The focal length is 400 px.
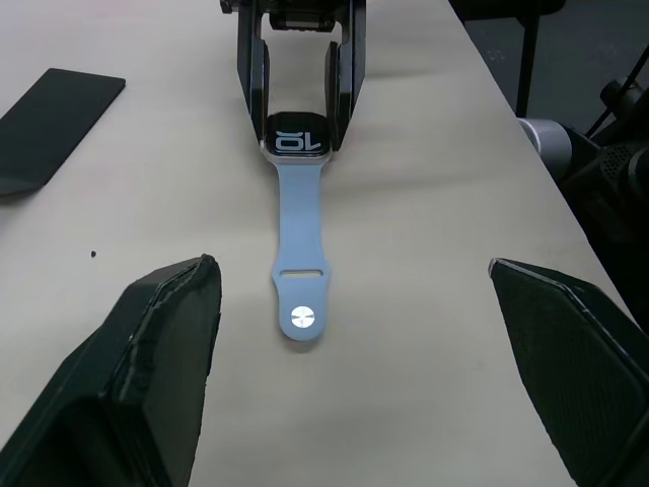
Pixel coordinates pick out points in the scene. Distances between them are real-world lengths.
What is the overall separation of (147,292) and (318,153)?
0.162 metres

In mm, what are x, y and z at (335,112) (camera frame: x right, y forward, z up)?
(6, 218, 71)

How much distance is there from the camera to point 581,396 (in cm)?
6.8

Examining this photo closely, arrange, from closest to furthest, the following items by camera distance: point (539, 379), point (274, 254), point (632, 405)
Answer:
point (632, 405), point (539, 379), point (274, 254)

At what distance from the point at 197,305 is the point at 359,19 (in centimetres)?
19.6

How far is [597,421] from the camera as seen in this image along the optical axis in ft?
0.211

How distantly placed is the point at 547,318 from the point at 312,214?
14.6 centimetres

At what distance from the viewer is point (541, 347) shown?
80 mm

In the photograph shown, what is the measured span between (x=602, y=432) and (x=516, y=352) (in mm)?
28

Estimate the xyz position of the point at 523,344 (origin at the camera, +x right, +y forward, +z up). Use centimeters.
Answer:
(4.4, 8.8, -2.3)

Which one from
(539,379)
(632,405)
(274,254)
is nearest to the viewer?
(632,405)

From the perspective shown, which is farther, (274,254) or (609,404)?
(274,254)

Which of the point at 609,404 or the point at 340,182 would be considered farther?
the point at 340,182

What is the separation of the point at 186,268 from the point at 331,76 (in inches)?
6.93

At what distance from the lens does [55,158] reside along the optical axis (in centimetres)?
23.9

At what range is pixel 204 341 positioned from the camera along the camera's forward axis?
3.36 inches

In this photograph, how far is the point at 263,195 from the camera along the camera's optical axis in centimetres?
23.1

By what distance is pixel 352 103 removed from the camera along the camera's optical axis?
0.217m

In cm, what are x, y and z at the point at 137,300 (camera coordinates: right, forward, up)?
(-3.2, 6.9, -1.0)

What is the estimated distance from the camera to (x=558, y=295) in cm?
7.4

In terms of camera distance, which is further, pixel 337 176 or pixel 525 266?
pixel 337 176

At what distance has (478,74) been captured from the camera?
323 millimetres

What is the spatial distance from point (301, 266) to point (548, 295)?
0.130 metres
